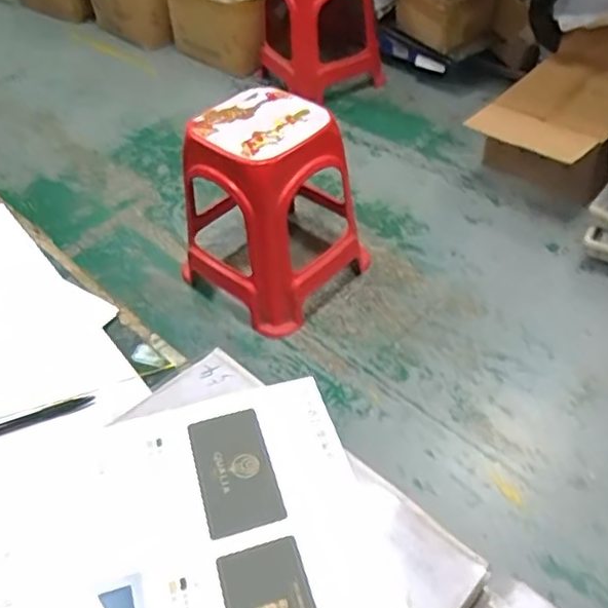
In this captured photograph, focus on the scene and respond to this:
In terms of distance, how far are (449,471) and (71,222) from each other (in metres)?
1.321

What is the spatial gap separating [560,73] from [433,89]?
20.64 inches

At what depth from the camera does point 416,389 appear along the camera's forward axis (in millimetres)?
1508

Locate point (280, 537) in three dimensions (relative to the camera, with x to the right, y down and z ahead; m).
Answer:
(-0.014, 0.146, 0.408)

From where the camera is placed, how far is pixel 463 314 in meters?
1.634

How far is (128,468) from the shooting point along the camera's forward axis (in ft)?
1.451

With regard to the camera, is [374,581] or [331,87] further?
[331,87]

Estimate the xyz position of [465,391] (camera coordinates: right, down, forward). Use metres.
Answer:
(0.378, 0.201, 1.494)

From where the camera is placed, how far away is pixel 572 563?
125.1 centimetres

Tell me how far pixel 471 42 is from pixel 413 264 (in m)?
0.903

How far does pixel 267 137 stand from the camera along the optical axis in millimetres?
1409

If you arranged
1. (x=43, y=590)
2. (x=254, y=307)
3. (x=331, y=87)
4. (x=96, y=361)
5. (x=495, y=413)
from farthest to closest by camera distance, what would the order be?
(x=331, y=87), (x=254, y=307), (x=495, y=413), (x=96, y=361), (x=43, y=590)

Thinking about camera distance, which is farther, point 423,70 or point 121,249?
point 423,70

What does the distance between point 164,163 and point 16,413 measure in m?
1.657

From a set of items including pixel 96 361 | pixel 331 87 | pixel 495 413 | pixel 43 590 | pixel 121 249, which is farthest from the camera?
pixel 331 87

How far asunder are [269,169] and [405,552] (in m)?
1.086

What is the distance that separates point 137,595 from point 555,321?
1408 mm

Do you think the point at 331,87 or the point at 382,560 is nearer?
the point at 382,560

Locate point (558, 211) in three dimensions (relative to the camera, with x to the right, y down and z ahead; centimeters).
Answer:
(76.9, -28.4, 189.9)

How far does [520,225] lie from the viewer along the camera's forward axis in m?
1.889

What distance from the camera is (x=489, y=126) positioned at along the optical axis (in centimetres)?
186.2

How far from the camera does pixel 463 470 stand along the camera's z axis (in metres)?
1.367

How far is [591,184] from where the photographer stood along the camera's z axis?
1.887 meters
